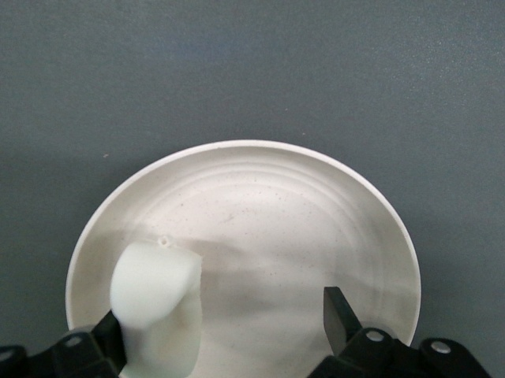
[request] From the fingertips, how would one move along the gripper's axes to arrive at the plate @ [285, 224]?
[reply] In the tool frame, the plate @ [285, 224] is offset from the fingertips by 1.1 inches to the right, 1.6 inches up and 0.9 inches forward.
